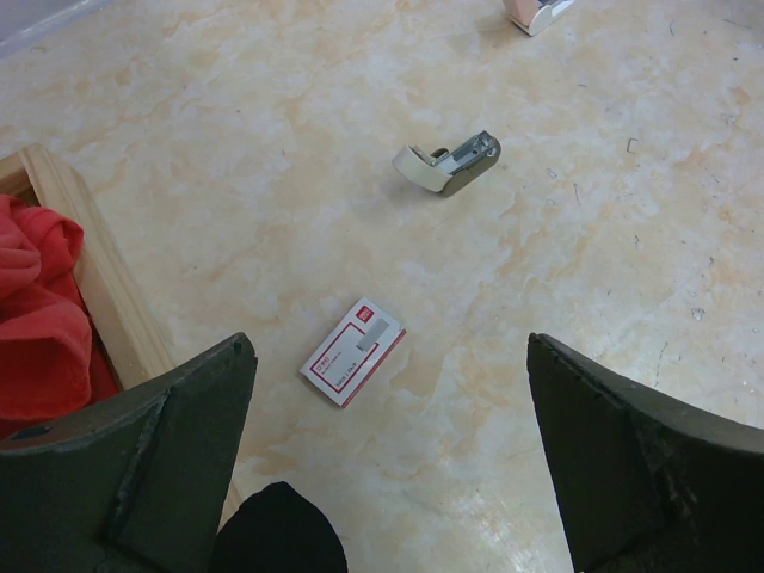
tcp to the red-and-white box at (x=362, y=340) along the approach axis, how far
9.6 centimetres
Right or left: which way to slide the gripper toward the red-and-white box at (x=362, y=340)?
Left
